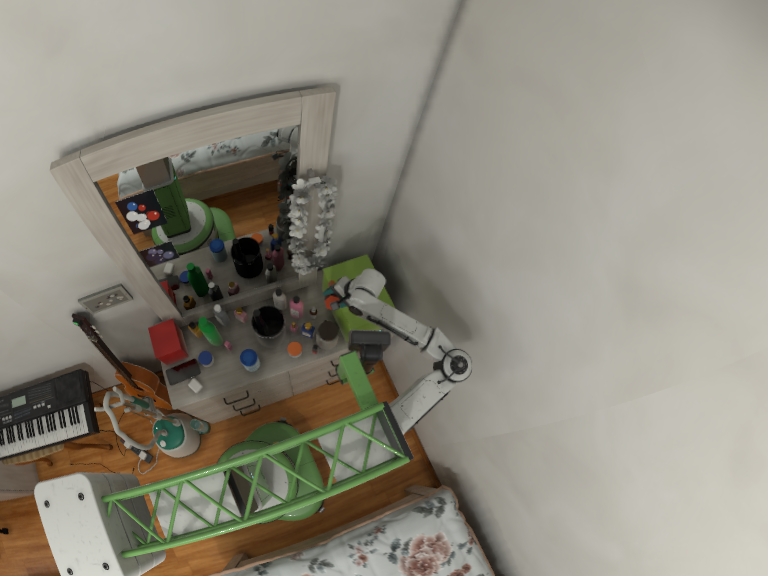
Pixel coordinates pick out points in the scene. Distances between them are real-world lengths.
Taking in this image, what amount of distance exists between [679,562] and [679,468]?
318mm

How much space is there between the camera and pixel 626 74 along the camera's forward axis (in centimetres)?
47.5

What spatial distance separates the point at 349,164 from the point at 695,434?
1203 mm

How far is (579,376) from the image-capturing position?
0.815 meters

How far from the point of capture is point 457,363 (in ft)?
3.382

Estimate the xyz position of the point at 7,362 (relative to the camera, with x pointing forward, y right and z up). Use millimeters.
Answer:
(1082, -1744, -345)

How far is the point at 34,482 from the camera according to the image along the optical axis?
4.615 feet

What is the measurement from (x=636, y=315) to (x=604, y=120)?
1.244 ft

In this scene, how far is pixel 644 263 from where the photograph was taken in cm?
57.8

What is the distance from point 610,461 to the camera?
0.759m

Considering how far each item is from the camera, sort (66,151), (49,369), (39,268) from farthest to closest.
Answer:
(49,369) > (39,268) > (66,151)

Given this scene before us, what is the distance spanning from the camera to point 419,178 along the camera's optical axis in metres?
1.237

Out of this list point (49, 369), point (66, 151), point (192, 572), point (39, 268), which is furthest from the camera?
point (192, 572)

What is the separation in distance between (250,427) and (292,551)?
830 mm

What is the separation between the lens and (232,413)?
185.8 cm

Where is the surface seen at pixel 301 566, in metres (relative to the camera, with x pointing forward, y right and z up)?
(1.252, -0.348, -1.176)

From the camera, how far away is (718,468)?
1.529 ft

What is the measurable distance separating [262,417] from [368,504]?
2.648ft

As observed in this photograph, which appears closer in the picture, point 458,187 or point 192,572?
point 458,187

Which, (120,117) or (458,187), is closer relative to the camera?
(120,117)

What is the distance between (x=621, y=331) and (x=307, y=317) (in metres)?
1.255

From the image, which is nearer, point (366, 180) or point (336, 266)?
point (366, 180)

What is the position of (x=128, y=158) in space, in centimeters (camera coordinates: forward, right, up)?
(67.3, -57.5, 29.1)
